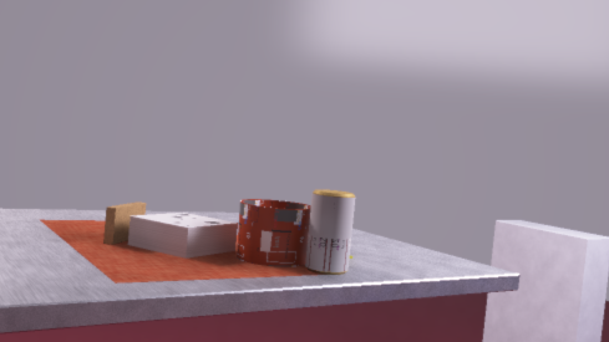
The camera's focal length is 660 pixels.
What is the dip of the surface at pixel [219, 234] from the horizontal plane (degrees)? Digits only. 90
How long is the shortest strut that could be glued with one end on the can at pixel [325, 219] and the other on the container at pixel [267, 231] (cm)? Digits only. 0.8
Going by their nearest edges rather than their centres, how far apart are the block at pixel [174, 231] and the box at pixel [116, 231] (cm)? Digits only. 1.8
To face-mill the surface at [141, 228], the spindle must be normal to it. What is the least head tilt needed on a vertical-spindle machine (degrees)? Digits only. 90
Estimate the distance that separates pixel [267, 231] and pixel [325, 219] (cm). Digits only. 9.5
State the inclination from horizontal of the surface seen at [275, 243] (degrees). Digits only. 88
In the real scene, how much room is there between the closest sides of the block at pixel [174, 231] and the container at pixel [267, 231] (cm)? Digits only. 2.0
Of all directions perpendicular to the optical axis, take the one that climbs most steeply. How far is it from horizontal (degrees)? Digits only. 87
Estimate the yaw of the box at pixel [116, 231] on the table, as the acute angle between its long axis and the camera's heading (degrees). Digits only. 12
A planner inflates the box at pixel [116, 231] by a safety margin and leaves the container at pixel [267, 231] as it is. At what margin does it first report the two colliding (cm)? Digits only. 19.0
